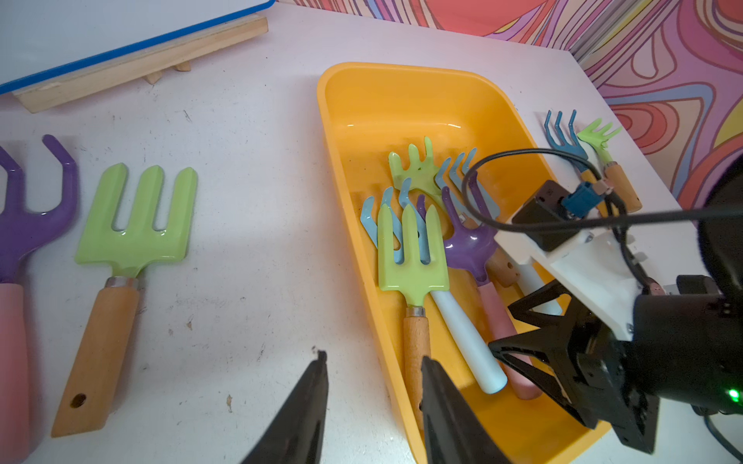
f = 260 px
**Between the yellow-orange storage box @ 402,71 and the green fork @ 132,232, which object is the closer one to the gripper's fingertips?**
green fork

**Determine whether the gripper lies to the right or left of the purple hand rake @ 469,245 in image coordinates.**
left

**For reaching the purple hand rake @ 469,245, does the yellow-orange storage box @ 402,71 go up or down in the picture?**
down

